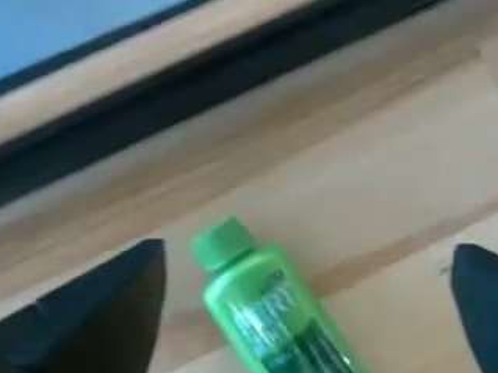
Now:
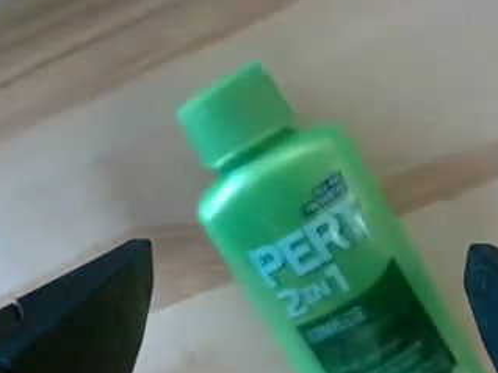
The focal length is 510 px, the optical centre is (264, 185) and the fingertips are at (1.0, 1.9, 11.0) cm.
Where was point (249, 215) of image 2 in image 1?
[232, 295]
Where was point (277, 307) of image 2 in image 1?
[249, 349]
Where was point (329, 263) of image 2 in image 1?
[276, 320]
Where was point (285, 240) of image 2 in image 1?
[253, 308]
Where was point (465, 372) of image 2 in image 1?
out of view
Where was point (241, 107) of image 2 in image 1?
[225, 238]
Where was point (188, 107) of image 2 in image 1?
[198, 238]
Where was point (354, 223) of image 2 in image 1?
[290, 297]
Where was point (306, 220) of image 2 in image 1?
[263, 296]
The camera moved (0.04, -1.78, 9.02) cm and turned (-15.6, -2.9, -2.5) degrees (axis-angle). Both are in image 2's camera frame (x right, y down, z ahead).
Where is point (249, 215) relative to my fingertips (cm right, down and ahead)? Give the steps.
Same point in image 1: (232, 295)
Lens distortion: small
Corrected for the turn = (232, 295) rotated by (15.6, 2.9, 2.5) degrees = (257, 153)
Shift in y = 153 - 215 = -62 px
Pixels from centre = 153 - 185 = -32 px
Depth = (focal length · move down - pixels from centre · move ahead) / shift = (510 · (-1.78) - (-32) · 9.02) / (-62) = (-907.8 - (-288.64)) / (-62) = -619.16 / (-62) = 10.0 cm
Right of the camera = (x - centre x) · depth / focal length = (249 - 264) · 10.0 / 510 = -0.3 cm
Down from the camera = (y - centre y) · depth / focal length = (215 - 185) · 10.0 / 510 = 0.6 cm
Offset = (right, down, depth) - fingertips = (-0.3, 0.6, 10.0) - (1.0, 1.9, 11.0) = (-1.3, -1.3, -1.0) cm
Between the fingers? maybe
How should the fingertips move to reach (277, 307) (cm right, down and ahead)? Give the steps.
Same point in image 1: (249, 349)
Lens distortion: small
Corrected for the turn = (249, 349) rotated by (15.6, 2.9, 2.5) degrees = (271, 205)
Shift in y = 205 - 307 = -102 px
Pixels from centre = 205 - 185 = 20 px
Depth = (focal length · move down - pixels from centre · move ahead) / shift = (510 · (-1.78) - 20 · 9.02) / (-102) = (-907.8 - 180.4) / (-102) = -1088.2 / (-102) = 10.7 cm
Right of the camera = (x - centre x) · depth / focal length = (277 - 264) · 10.7 / 510 = 0.3 cm
Down from the camera = (y - centre y) · depth / focal length = (307 - 185) · 10.7 / 510 = 2.6 cm
Offset = (right, down, depth) - fingertips = (0.3, 2.6, 10.7) - (1.0, 1.9, 11.0) = (-0.7, 0.7, -0.3) cm
Between the fingers? yes
